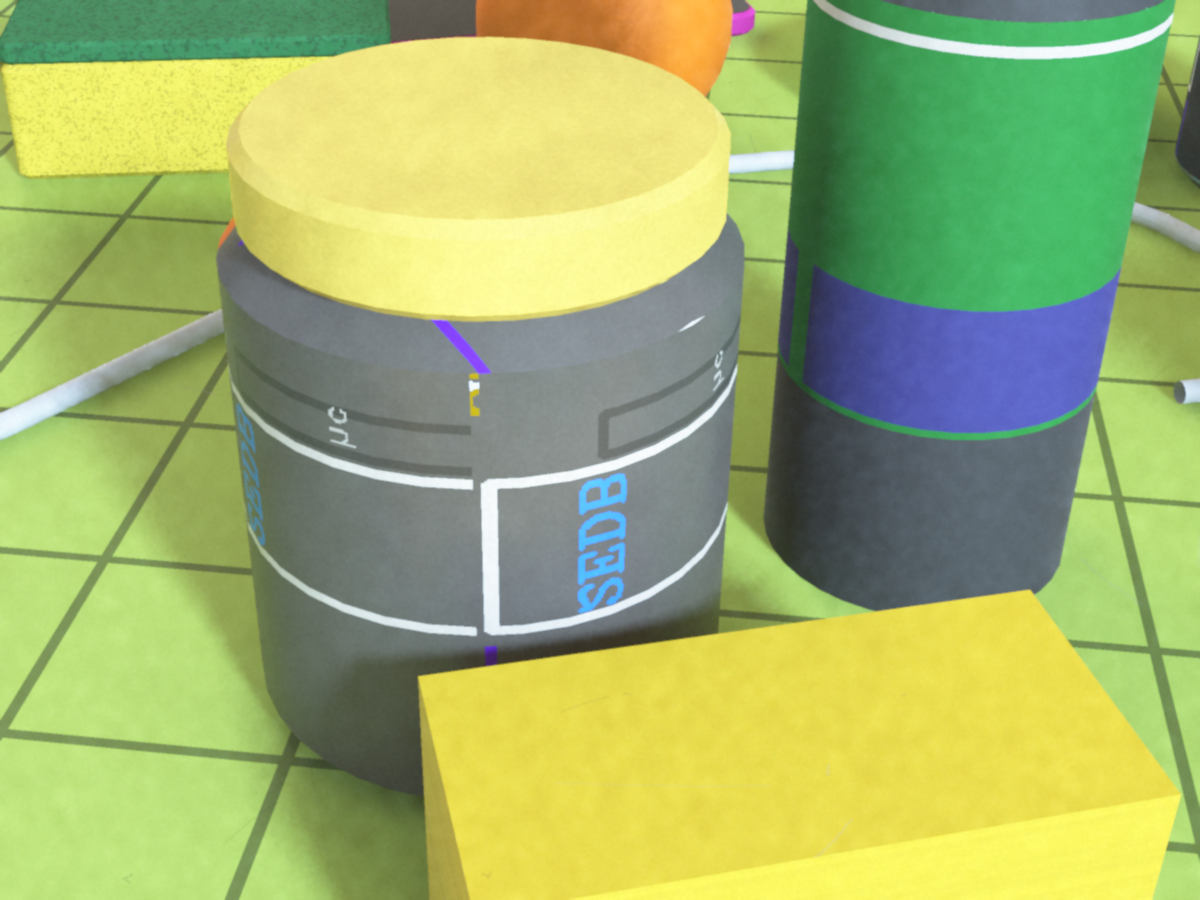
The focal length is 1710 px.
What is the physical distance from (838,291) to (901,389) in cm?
2.0

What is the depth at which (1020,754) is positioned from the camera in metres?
0.223

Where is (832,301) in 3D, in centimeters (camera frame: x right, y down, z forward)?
(4.1, -2.6, 29.7)

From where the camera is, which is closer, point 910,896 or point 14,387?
point 910,896

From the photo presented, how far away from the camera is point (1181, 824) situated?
0.277 meters

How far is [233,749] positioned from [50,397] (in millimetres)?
120

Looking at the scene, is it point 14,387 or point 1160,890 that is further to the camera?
point 14,387

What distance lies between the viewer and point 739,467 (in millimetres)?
363

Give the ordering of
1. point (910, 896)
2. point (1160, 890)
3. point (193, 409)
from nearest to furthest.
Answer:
point (910, 896), point (1160, 890), point (193, 409)

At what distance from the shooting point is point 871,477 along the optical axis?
0.308 m

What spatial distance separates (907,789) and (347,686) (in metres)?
0.091

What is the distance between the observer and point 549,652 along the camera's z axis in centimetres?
25.6

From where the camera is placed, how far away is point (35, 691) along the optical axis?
0.299m

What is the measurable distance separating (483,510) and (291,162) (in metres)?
0.055

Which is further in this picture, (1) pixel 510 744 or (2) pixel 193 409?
(2) pixel 193 409

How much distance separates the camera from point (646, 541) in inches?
9.98

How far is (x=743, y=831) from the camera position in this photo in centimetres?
21.1

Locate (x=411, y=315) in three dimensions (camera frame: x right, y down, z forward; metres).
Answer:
(-0.025, -0.018, 0.229)

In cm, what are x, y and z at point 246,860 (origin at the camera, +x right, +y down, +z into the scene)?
(-5.5, 6.4, 26.7)

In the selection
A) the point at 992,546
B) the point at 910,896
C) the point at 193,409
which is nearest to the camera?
the point at 910,896

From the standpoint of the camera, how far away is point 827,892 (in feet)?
0.694

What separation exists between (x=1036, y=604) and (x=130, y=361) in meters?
0.223

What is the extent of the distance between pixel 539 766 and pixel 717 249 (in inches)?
3.20
